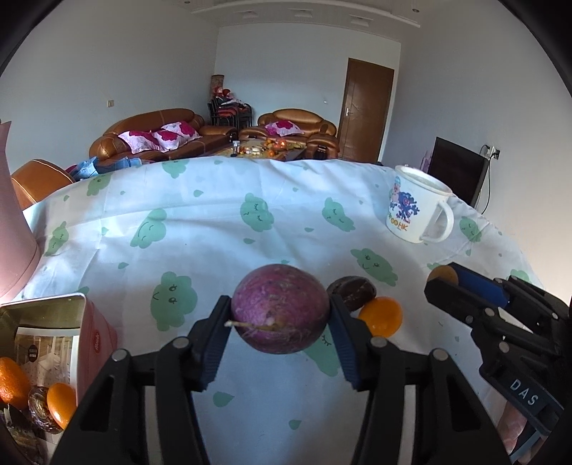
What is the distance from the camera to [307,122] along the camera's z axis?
10.551 ft

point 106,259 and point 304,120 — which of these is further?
point 304,120

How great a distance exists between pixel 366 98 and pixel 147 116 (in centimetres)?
361.1

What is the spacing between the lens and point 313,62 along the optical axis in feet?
9.563

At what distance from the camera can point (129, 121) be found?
6.003 ft

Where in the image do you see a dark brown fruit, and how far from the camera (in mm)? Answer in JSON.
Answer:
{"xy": [352, 292], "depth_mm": 163}

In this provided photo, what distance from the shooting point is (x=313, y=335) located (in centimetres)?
9.7

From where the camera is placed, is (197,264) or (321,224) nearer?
(197,264)

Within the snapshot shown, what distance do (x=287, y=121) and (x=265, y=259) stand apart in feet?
11.550

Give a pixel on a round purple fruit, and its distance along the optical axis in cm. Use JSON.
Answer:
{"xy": [280, 304], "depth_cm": 9.3}

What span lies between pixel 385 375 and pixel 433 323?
17.1 cm

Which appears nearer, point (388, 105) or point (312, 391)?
point (312, 391)

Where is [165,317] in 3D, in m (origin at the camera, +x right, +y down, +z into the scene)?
(-0.096, 0.061, 0.157)

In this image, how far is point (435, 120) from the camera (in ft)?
5.978

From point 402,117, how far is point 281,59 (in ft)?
7.934

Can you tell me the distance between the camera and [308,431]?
10.0cm

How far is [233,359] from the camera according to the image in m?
0.139

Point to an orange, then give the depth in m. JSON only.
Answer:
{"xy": [380, 316], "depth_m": 0.148}

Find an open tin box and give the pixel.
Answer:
[47,299]

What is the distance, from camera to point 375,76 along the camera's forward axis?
111.64 inches

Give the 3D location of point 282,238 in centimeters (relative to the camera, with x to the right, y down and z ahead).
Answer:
(0.3, -0.7, 26.1)
